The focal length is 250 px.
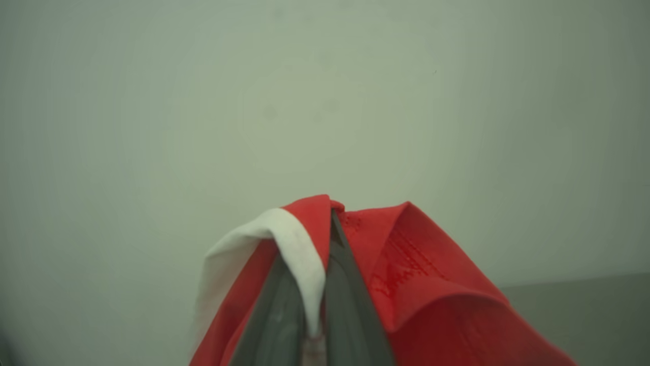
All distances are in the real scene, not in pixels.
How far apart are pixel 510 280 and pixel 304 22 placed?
77.9 cm

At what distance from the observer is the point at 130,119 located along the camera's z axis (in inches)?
21.29

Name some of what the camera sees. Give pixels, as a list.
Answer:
- fabric (405,264)

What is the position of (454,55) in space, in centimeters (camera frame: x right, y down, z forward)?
(27.6, -31.6, 52.2)

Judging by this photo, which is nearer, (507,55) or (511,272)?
(507,55)

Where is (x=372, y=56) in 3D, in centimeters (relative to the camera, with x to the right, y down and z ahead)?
(9.8, -30.9, 51.9)

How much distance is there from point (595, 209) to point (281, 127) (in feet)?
2.658

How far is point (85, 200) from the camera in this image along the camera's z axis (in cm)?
57.8

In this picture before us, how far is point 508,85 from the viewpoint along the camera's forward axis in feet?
1.756

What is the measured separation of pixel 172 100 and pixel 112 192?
0.881 feet

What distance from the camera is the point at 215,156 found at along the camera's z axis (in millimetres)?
566

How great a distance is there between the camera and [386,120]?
554 millimetres

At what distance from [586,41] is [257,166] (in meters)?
0.799

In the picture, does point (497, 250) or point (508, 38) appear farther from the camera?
point (497, 250)

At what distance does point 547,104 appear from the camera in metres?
0.543

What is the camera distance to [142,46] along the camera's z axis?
0.506 m

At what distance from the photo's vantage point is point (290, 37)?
1.582ft
